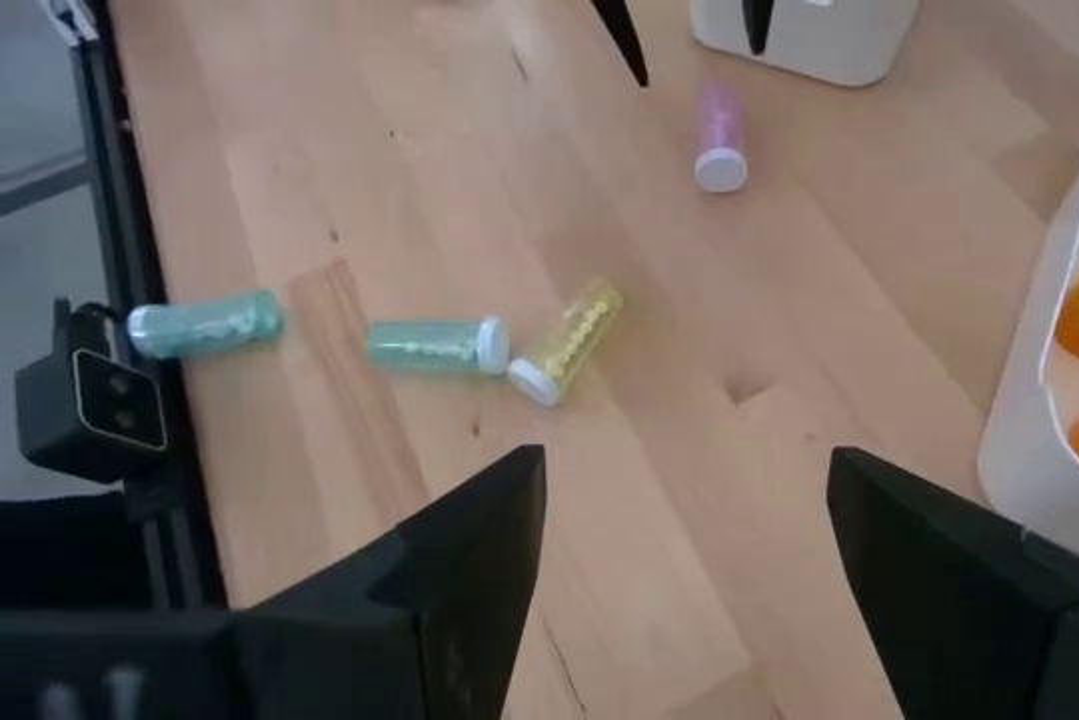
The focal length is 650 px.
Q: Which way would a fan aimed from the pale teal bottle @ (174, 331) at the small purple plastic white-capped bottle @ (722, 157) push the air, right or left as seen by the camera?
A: right
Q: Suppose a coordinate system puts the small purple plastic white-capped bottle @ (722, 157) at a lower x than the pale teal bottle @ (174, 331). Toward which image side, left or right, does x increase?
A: left
